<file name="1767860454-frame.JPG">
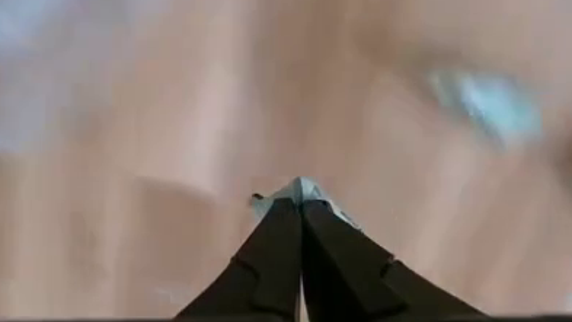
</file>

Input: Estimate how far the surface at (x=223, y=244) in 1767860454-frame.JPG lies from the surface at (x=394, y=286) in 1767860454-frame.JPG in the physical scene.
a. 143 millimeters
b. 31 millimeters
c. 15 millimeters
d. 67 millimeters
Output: a. 143 millimeters
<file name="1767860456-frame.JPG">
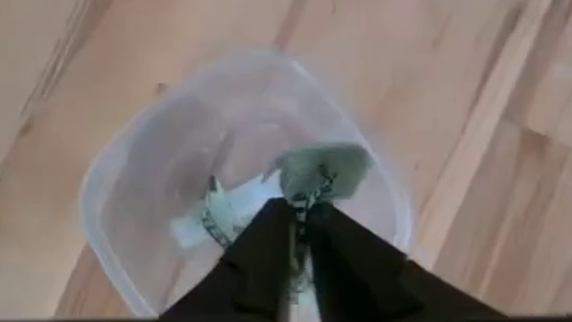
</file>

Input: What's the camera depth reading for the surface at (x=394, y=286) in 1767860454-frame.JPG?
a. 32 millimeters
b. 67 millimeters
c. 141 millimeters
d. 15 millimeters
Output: b. 67 millimeters
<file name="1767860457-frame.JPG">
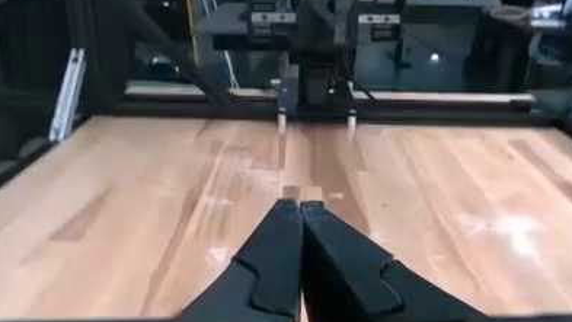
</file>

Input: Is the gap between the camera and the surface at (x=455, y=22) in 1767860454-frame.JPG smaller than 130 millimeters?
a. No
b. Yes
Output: a. No
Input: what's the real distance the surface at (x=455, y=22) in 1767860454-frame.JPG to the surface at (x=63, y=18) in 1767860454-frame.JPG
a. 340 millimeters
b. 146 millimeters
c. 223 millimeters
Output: b. 146 millimeters
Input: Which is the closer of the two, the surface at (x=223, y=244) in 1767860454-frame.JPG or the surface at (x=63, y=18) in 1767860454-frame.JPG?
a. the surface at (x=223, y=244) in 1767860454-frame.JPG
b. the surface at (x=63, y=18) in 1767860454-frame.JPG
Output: b. the surface at (x=63, y=18) in 1767860454-frame.JPG
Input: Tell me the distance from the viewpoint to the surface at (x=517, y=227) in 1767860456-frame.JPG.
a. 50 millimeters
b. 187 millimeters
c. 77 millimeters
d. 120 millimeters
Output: b. 187 millimeters
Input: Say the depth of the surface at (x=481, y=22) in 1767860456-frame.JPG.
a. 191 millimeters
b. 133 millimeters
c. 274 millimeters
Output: a. 191 millimeters
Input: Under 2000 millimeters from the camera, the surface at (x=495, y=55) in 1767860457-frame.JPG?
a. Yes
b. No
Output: b. No
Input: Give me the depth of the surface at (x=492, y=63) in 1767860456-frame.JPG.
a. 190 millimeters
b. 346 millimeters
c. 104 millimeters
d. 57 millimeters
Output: a. 190 millimeters
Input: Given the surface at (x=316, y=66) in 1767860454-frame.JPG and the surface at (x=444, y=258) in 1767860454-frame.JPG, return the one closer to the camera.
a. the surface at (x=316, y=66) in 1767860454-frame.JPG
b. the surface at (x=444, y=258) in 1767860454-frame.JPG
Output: a. the surface at (x=316, y=66) in 1767860454-frame.JPG
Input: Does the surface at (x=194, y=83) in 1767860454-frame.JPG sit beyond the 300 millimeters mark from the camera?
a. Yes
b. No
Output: b. No
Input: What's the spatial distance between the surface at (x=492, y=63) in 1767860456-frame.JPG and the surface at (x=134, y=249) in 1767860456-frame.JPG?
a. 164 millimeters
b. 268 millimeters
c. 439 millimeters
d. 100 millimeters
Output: a. 164 millimeters
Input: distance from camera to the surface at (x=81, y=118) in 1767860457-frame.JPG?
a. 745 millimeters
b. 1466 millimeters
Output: a. 745 millimeters
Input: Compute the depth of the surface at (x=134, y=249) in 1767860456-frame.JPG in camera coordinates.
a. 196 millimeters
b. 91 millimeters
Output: a. 196 millimeters
